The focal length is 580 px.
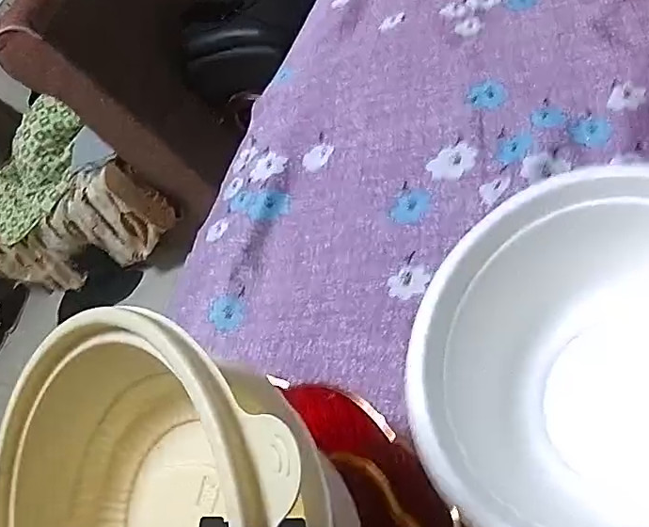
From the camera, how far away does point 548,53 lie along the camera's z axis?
0.963ft

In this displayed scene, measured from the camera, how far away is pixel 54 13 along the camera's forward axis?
1096 millimetres

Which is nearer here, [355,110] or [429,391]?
[429,391]

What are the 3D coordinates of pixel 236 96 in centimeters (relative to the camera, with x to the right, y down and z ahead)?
(-20.6, -42.3, 140.3)

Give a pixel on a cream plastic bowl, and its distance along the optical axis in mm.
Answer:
[118,490], 186 mm

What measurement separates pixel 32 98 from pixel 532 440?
2607mm

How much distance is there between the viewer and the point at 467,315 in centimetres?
19.4

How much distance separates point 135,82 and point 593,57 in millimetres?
1207

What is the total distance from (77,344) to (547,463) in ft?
0.533

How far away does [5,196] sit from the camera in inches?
79.82

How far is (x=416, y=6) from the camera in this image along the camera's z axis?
39.5cm

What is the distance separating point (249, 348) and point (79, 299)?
6.351 feet

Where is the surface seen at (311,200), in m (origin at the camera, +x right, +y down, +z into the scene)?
(-0.007, -0.037, 0.341)

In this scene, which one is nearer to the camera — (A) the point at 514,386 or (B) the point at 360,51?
(A) the point at 514,386

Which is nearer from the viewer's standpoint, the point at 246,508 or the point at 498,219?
the point at 246,508

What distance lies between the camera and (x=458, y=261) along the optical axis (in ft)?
0.646

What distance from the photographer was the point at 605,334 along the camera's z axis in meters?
0.195

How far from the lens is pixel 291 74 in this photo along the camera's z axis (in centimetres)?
42.5
